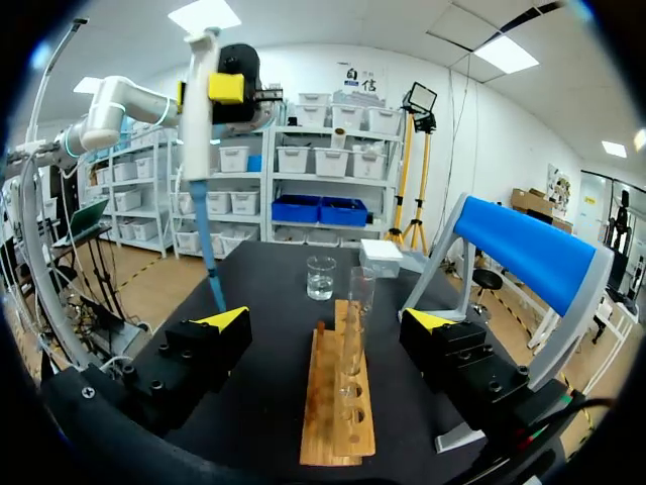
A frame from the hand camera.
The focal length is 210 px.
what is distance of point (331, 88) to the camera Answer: around 1.97 meters
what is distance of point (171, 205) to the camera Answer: around 1.86 meters
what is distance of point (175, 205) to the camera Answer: around 1.87 meters
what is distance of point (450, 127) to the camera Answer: around 2.05 meters
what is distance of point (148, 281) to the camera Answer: around 1.54 meters
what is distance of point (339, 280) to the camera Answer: around 0.56 meters
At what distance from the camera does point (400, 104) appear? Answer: around 2.01 meters
